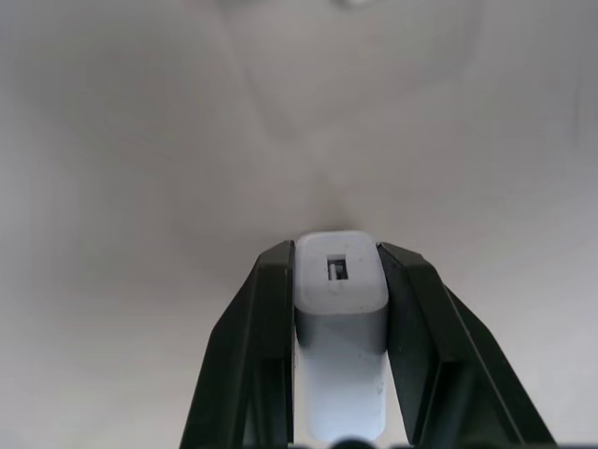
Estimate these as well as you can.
1. How far away does the white charger at pixel (341, 309) sit from the point where this was shot, in metres?
0.081 metres
2. Okay, the surface at (317, 382) versus the surface at (233, 312): which one's closer to the camera?
the surface at (233, 312)
3. What depth does the camera see the surface at (338, 315) at, in metres?
0.081 metres
4. How far is the surface at (398, 309) from where the picture was taken, in metres?
0.079 metres
5. Does the surface at (388, 310) lie beyond 0.04 metres of the camera?
yes
6. Check: the surface at (320, 368) nearer than 0.15 metres to camera?
yes
